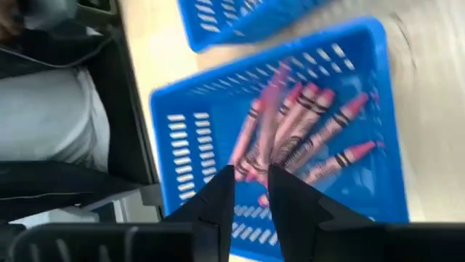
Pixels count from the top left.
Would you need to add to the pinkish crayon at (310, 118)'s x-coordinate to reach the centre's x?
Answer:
no
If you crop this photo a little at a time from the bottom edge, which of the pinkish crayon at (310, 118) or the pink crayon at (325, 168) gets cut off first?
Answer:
the pink crayon
